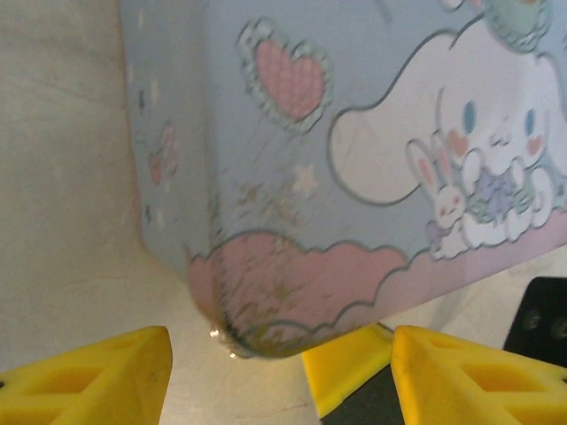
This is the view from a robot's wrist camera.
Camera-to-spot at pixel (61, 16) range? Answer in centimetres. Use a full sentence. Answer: From the viewpoint of this photo, the spot at pixel (61, 16) is 10.0 centimeters away.
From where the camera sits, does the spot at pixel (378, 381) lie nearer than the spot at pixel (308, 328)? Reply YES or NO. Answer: NO.
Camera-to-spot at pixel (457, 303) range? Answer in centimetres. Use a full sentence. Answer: The distance between the lens and the spot at pixel (457, 303) is 23.7 centimeters.
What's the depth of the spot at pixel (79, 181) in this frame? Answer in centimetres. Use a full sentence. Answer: The camera's distance to the spot at pixel (79, 181) comes out to 10.7 centimeters.
